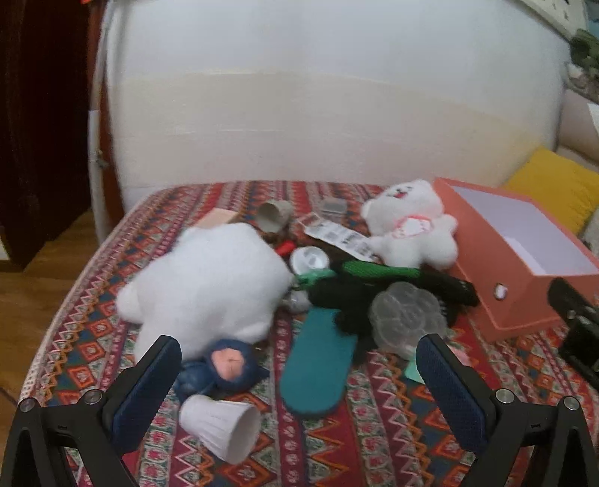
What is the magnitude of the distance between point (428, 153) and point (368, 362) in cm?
65.9

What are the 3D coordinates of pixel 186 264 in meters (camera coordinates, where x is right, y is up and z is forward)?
(-0.115, -0.017, 0.240)

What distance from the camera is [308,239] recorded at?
45.4cm

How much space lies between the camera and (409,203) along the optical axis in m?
0.400

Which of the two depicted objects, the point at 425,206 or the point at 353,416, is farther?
the point at 425,206

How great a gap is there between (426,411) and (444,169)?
0.726 meters

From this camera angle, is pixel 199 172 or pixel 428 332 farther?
pixel 199 172

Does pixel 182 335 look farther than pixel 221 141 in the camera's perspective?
No

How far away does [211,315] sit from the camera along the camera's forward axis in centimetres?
22.6

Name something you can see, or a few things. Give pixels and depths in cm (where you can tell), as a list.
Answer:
- teal insole (318, 363): 23.3 cm
- white paper cup (221, 427): 15.6 cm
- small white teddy bear (410, 224): 38.5 cm
- patterned cloth (374, 430): 18.9 cm
- clear flower-shaped tray (406, 318)
- black strap (442, 284): 27.8 cm

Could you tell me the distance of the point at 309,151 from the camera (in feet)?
2.142

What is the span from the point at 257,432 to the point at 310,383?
0.074m

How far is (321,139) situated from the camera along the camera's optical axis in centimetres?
63.0

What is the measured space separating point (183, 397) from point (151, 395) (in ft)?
0.541

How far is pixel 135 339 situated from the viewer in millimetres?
261

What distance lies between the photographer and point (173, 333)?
21.4 centimetres

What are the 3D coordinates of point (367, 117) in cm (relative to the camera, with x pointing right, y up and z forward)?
(20.2, 36.3, 58.6)

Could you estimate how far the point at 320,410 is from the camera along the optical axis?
0.633 ft
